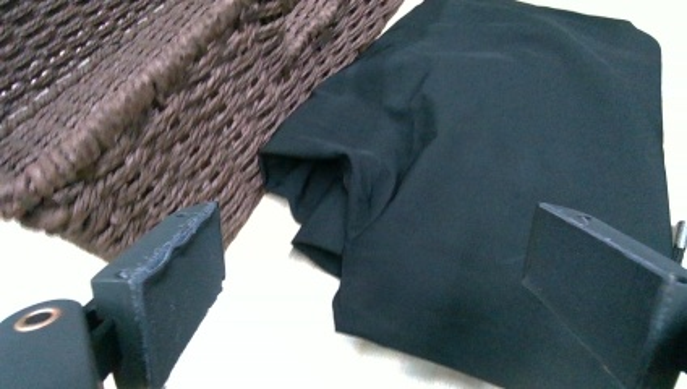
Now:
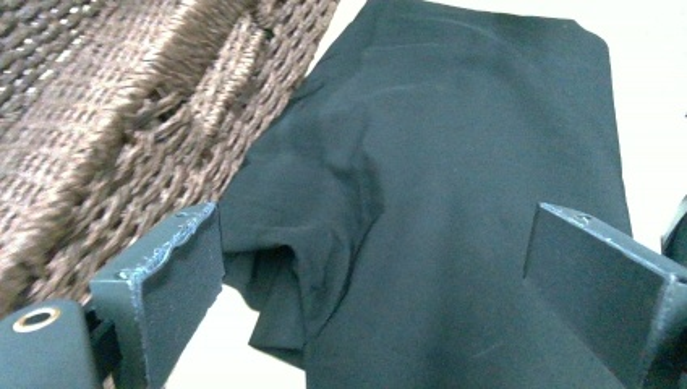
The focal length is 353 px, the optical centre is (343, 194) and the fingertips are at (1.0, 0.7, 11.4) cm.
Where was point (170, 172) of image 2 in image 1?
[258, 73]
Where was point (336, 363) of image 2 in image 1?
[372, 257]
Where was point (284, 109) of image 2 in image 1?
[351, 63]
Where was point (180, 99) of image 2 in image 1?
[280, 10]
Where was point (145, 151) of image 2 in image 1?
[246, 42]
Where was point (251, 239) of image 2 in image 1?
[313, 149]
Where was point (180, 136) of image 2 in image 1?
[272, 44]
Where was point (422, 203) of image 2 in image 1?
[470, 141]
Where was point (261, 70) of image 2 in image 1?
[339, 23]
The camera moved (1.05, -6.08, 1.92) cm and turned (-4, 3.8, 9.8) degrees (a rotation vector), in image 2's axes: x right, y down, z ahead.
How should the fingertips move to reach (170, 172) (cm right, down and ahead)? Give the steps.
Same point in image 1: (258, 73)
Lens distortion: small
Without the rotation = (258, 73) rotated by (4, -3.8, -9.8) degrees = (208, 61)
Parallax in y = 61 - 172 = -111 px
Pixels from centre = 61 - 194 = -133 px
Depth = (focal length * move down - pixels from centre * move ahead) / parallax = (353 * (-6.08) - (-133) * 1.92) / (-111) = (-2146.24 - (-255.36)) / (-111) = -1890.88 / (-111) = 17.0 cm
Right of the camera = (x - centre x) * depth / focal length = (170 - 343) * 17.0 / 353 = -8.3 cm
Down from the camera = (y - centre y) * depth / focal length = (172 - 194) * 17.0 / 353 = -1.1 cm
From the fingertips = (right, down, depth) - fingertips = (-8.3, -1.1, 17.0) - (1.0, 0.7, 11.4) = (-9.3, -1.8, 5.6) cm
Between the fingers? no
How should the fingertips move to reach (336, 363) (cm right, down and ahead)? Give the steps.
Same point in image 1: (372, 257)
Lens distortion: small
Without the rotation = (372, 257) rotated by (4, -3.8, -9.8) degrees = (357, 228)
Parallax in y = 228 - 363 = -135 px
Pixels from centre = 228 - 194 = 34 px
Depth = (focal length * move down - pixels from centre * move ahead) / parallax = (353 * (-6.08) - 34 * 1.92) / (-135) = (-2146.24 - 65.28) / (-135) = -2211.52 / (-135) = 16.4 cm
Right of the camera = (x - centre x) * depth / focal length = (336 - 343) * 16.4 / 353 = -0.3 cm
Down from the camera = (y - centre y) * depth / focal length = (363 - 194) * 16.4 / 353 = 7.9 cm
From the fingertips = (right, down, depth) - fingertips = (-0.3, 7.9, 16.4) - (1.0, 0.7, 11.4) = (-1.3, 7.2, 5.0) cm
Between the fingers? no
